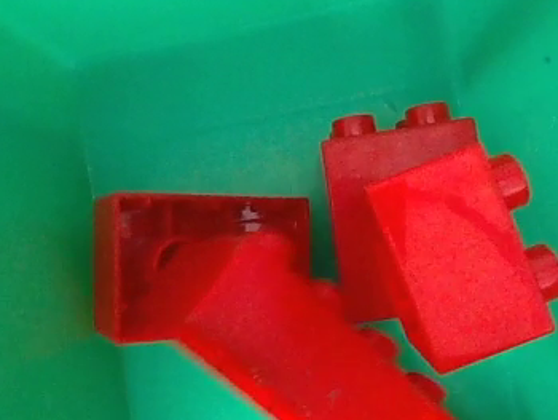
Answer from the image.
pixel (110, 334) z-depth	136 millimetres
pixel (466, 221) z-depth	97 millimetres
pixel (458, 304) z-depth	97 millimetres
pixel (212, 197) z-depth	143 millimetres
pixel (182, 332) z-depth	111 millimetres
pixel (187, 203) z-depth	142 millimetres
